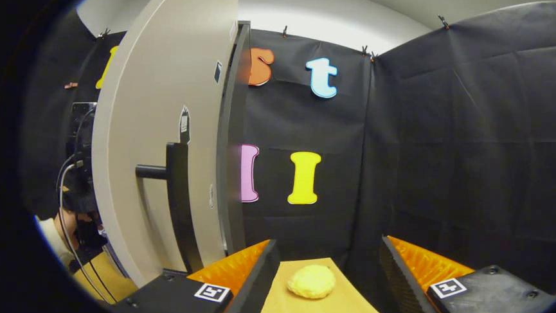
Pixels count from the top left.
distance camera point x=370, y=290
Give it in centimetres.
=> 77 centimetres
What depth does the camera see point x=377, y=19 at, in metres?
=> 1.09 metres
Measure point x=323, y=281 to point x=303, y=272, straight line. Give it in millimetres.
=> 76 millimetres
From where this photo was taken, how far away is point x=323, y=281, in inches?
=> 21 inches
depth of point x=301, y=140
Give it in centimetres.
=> 96 centimetres
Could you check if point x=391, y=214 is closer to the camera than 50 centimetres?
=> no
